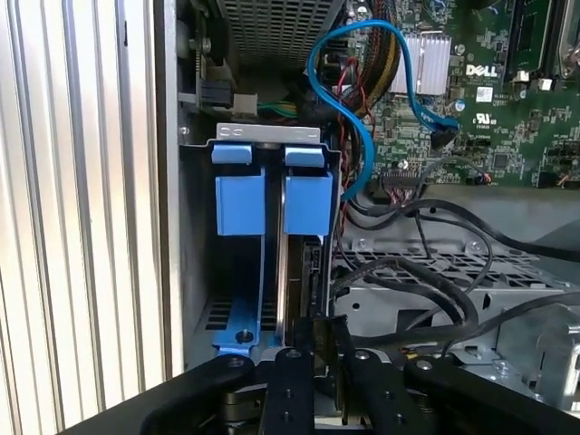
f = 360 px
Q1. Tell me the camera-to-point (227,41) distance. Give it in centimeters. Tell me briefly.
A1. Around 17.9 centimetres.

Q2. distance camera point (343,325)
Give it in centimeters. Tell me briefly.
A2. Somewhere near 14.1 centimetres.

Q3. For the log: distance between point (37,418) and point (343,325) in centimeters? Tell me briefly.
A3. I get 34.3 centimetres.

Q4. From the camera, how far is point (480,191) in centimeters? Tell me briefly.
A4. I'd estimate 31.9 centimetres.

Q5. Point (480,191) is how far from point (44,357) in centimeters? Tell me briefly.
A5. Close to 41.8 centimetres.

